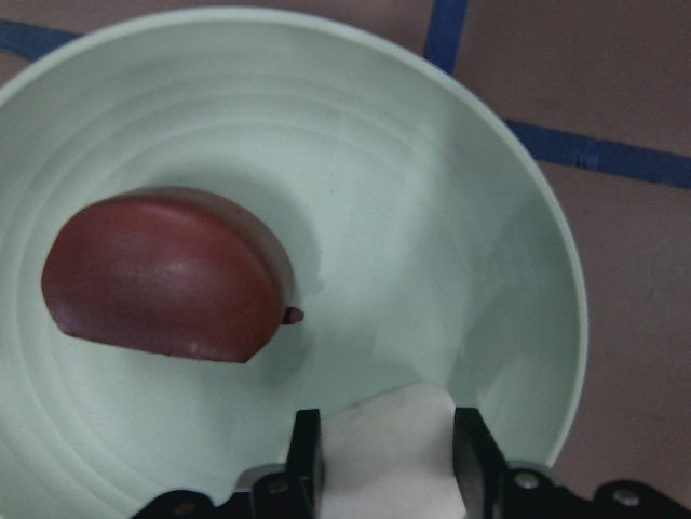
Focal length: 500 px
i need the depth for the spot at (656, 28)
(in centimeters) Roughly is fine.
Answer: 15
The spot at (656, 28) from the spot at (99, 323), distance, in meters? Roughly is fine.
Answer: 0.18
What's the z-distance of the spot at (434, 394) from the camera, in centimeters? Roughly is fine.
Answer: 17
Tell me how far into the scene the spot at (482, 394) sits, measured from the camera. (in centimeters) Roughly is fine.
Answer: 17
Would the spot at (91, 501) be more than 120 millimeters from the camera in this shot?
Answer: yes
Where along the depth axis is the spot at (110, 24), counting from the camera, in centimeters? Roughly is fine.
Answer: 14
